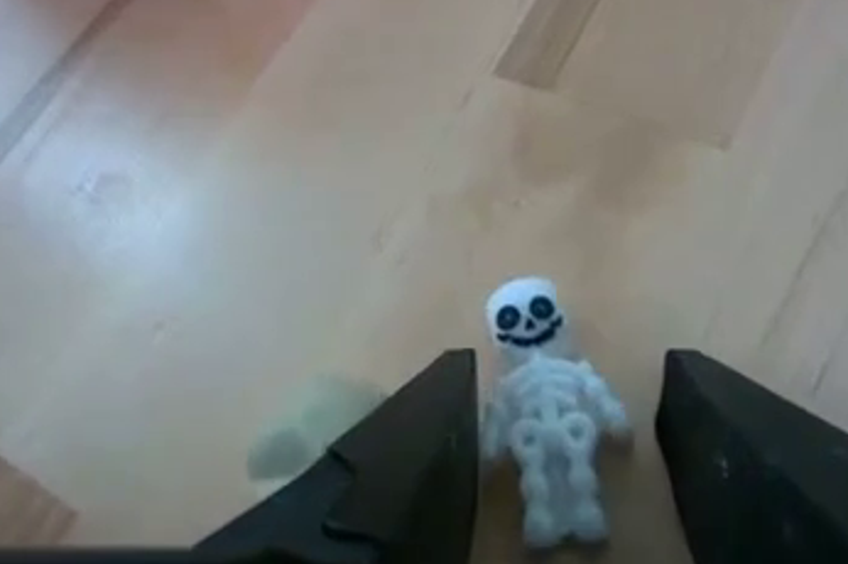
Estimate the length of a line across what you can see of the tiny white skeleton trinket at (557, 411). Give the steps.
Physical size: about 3.2 cm
Edge pixels: (557, 293), (557, 545)
Size in pixels = 545 - 293 = 252 px
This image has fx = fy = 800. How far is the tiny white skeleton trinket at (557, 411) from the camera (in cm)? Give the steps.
Distance from the camera = focal length * physical size / size in pixels = 800 * 3.2 / 252 = 10.2 cm
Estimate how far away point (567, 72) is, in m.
0.121
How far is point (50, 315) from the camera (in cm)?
12.6
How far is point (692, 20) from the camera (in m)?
0.119
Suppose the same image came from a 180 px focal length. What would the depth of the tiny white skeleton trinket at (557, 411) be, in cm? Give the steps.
Distance from the camera = focal length * physical size / size in pixels = 180 * 3.2 / 252 = 2.3 cm
